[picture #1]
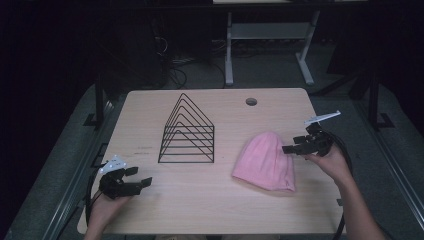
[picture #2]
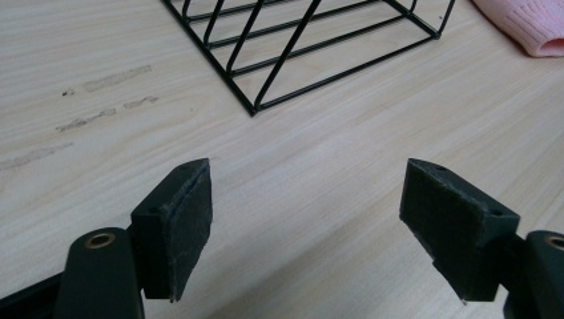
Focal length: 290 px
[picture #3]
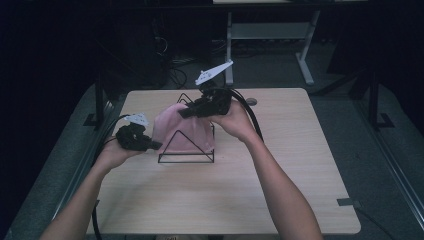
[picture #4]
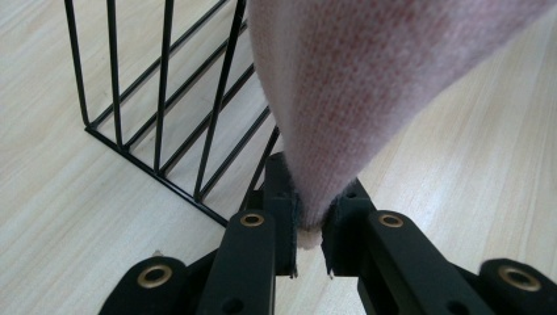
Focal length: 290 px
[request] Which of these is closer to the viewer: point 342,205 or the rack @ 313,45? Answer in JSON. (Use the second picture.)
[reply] {"value": "point 342,205"}
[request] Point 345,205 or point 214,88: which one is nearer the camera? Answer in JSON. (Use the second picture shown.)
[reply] {"value": "point 345,205"}
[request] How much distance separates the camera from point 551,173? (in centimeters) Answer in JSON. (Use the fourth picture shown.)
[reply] {"value_cm": 22.6}
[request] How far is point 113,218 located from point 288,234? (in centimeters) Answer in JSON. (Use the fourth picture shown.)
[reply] {"value_cm": 15.2}
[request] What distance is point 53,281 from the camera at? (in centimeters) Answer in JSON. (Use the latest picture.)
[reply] {"value_cm": 16.9}
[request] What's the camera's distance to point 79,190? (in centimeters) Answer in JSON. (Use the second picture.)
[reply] {"value_cm": 13.7}
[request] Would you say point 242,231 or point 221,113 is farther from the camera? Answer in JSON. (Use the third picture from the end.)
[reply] {"value": "point 221,113"}
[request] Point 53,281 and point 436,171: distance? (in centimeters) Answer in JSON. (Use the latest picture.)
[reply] {"value_cm": 26.8}
